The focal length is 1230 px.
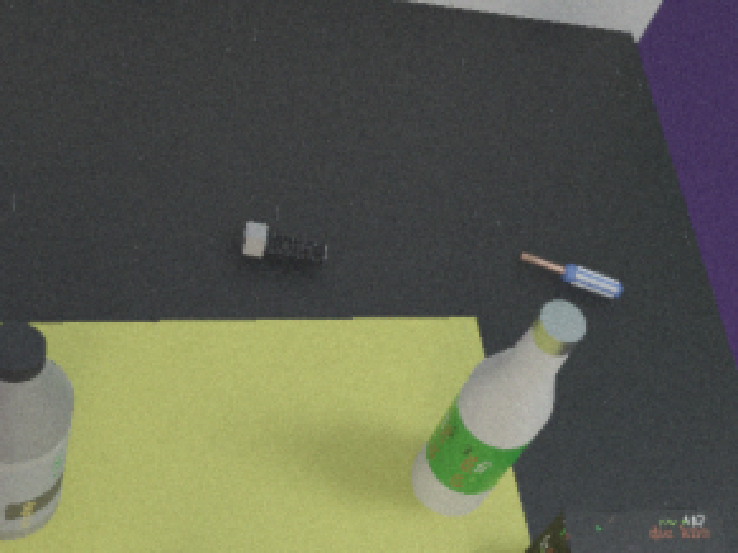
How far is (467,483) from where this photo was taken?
33.92 inches

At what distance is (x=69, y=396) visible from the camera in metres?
0.740

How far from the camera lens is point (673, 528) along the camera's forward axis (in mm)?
857

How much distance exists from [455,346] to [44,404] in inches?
14.52

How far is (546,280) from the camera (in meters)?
1.057

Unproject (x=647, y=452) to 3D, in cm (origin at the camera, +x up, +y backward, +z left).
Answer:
(-14.5, -98.4, -22.7)

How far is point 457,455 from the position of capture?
0.842 meters

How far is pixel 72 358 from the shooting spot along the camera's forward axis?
2.980ft

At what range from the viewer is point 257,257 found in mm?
989

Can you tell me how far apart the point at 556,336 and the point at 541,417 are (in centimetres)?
8.7

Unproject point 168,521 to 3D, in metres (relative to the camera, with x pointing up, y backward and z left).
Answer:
(-0.165, -0.858, 0.131)

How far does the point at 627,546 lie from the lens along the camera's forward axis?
840 mm
